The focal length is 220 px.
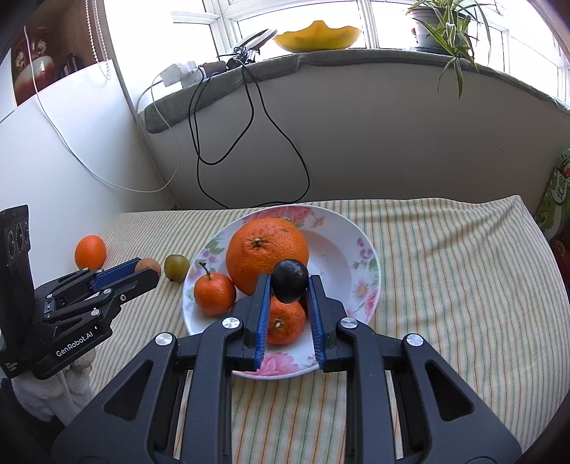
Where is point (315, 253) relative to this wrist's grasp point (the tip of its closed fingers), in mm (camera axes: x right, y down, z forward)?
(28, -8, 87)

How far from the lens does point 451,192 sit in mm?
408

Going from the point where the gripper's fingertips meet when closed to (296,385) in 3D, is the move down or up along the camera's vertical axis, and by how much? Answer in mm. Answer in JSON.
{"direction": "down", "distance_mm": 86}

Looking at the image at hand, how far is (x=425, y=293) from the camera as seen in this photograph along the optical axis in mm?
164

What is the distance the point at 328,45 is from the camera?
0.304 metres

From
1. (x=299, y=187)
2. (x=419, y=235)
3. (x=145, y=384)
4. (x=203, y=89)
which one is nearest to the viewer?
(x=145, y=384)

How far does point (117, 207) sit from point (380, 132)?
2.046ft

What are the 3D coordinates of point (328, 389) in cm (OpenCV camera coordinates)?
(3.2, 12.2, 12.8)

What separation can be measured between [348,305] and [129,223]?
43.3cm

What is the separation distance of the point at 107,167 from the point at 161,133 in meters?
0.167

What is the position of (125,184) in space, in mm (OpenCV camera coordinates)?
(-416, -105, 450)

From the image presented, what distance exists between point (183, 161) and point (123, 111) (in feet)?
0.777

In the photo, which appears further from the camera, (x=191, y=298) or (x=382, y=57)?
(x=382, y=57)

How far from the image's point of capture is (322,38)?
0.936 ft

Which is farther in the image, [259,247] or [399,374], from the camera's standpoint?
[259,247]

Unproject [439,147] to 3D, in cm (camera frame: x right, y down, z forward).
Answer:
(31.6, -16.0, 35.1)

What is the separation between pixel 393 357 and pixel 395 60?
0.419 m

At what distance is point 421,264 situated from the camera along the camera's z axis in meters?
0.186

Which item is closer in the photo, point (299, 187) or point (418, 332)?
point (418, 332)

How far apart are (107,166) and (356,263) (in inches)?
22.34

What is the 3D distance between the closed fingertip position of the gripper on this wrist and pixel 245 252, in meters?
0.053

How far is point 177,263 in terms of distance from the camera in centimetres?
22.8

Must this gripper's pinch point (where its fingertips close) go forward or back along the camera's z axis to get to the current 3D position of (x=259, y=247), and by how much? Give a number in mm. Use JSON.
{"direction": "forward", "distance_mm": 39}

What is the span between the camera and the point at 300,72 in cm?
32.3

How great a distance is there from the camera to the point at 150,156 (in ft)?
1.711

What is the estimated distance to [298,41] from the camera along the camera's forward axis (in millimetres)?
302

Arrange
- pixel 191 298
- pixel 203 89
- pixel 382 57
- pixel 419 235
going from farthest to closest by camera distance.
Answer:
pixel 203 89 > pixel 382 57 > pixel 419 235 > pixel 191 298
